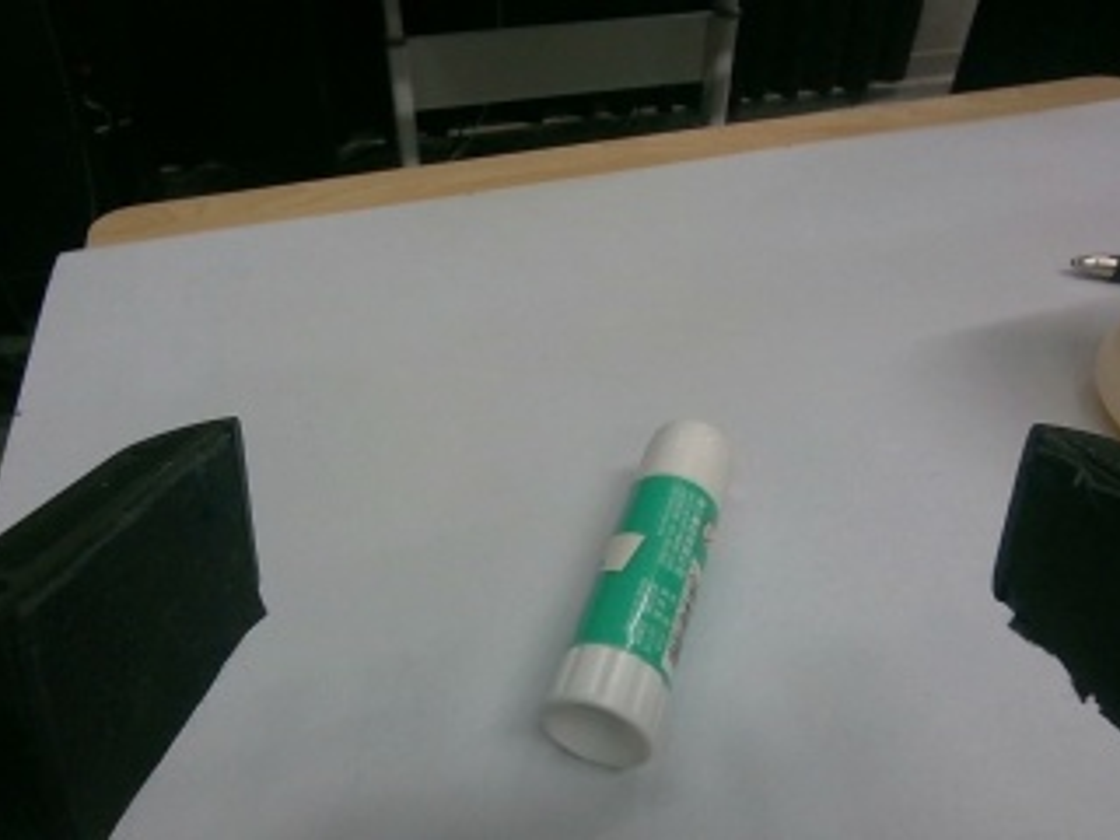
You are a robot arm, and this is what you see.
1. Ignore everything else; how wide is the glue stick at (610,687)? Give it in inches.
0.9in.
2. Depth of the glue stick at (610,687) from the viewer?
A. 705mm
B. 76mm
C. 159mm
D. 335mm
C
